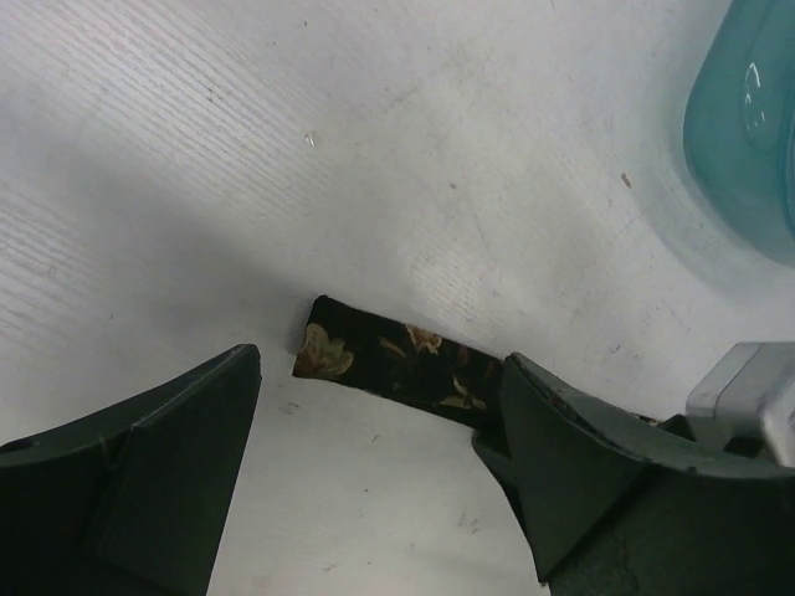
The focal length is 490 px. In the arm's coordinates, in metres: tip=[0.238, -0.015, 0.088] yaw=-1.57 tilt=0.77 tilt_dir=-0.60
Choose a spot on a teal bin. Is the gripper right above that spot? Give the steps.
Teal bin: at (740, 106)
Where the gripper would land: (301, 300)
Error right in the picture ≈ 0.301 m
Error up in the picture ≈ 0.099 m
Picture right, in the arm's axes = (cos(yaw), sin(yaw)) = (cos(-1.57), sin(-1.57)) = (0.001, -1.000)
Picture up, in the arm's axes = (-sin(yaw), cos(yaw)) = (1.000, 0.001)
Move = error right * picture right + error up * picture up = 0.301 * (0.001, -1.000) + 0.099 * (1.000, 0.001) = (0.099, -0.301) m
Target = tip + move = (0.238, -0.015) + (0.099, -0.301) = (0.337, -0.316) m
Length of the move = sqrt(0.099^2 + (-0.301)^2) = 0.317 m
Lined up (within 0.02 m)? 0.317 >= 0.02, so no
